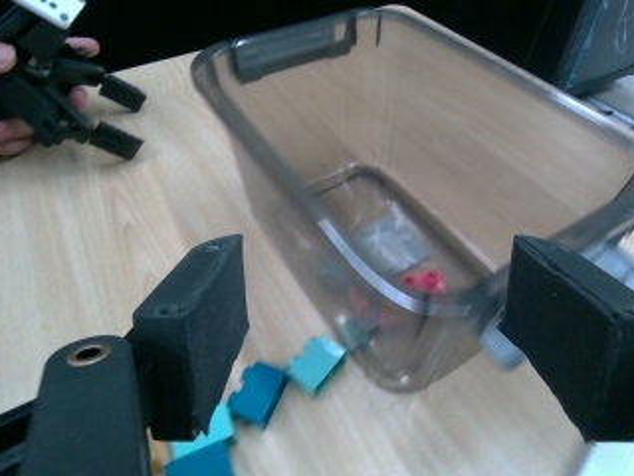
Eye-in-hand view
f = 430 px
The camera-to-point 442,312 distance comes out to 15 cm.
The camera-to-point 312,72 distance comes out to 32 cm.
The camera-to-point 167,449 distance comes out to 24 cm.
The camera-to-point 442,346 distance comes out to 19 cm.
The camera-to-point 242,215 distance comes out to 36 cm.
